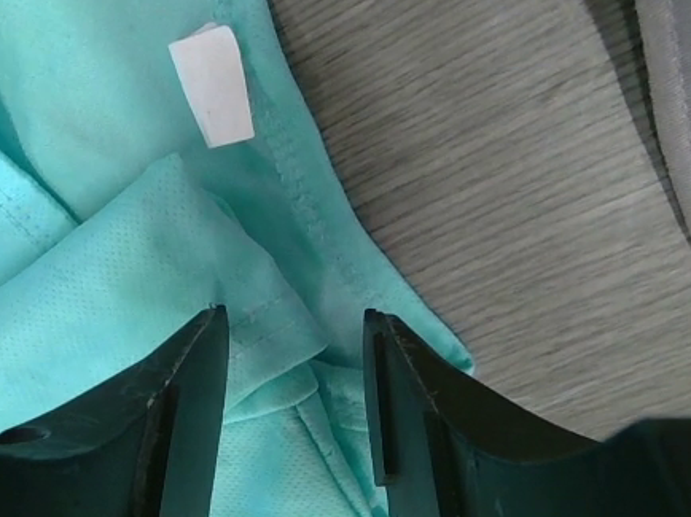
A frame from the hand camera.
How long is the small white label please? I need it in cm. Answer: 2.6
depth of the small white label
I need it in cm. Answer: 13.8
